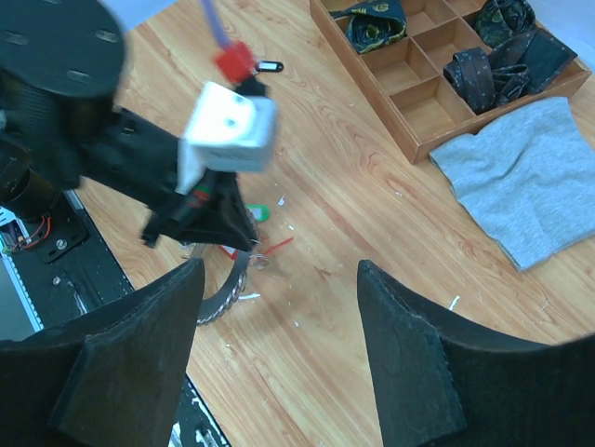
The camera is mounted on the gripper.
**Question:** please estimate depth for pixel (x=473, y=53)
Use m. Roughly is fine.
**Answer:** 0.46 m, roughly.

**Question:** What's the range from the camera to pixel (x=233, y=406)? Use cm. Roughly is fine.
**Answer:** That's 41 cm.

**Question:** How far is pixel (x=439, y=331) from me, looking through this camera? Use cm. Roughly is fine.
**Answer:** 8 cm from the camera.

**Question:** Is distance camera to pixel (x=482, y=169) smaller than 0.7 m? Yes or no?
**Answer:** Yes.

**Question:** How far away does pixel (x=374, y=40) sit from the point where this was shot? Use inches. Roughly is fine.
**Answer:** Estimated at 21 in.

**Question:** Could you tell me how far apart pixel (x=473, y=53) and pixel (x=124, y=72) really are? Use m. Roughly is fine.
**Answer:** ~0.44 m

